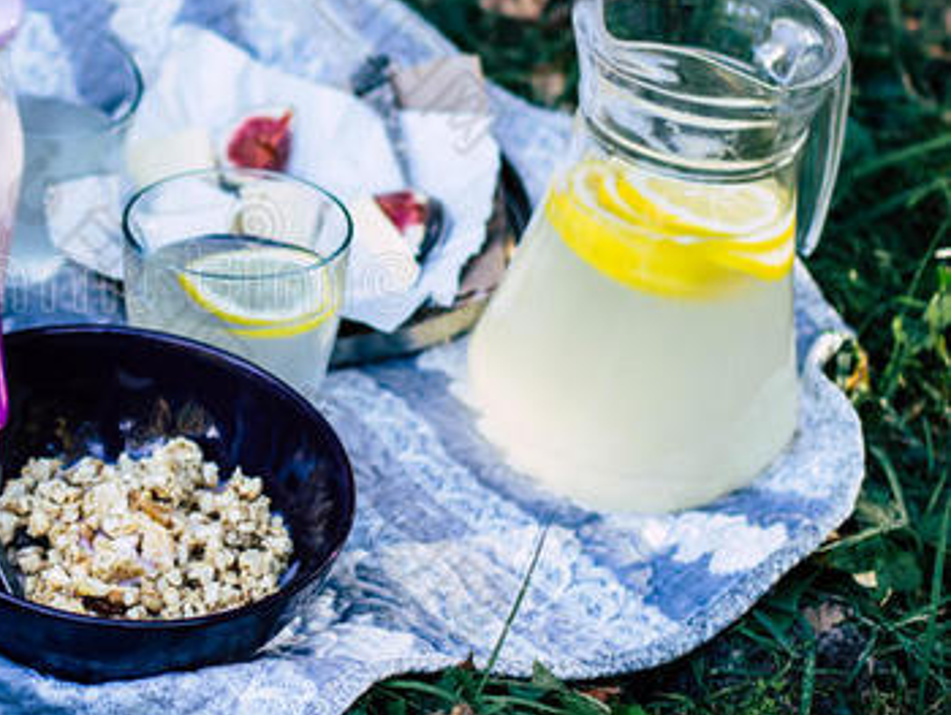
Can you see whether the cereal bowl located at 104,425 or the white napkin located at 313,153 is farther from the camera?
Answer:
The farther one is the white napkin.
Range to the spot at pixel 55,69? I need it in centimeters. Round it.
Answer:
118cm.
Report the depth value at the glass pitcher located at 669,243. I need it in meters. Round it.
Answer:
Its depth is about 0.94m.
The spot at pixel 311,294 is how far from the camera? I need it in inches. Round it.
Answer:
Maybe 38in.
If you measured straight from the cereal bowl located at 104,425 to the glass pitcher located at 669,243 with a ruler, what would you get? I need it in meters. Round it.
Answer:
Around 0.21m.
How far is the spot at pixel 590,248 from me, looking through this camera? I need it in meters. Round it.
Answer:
The spot at pixel 590,248 sits about 0.96m away.
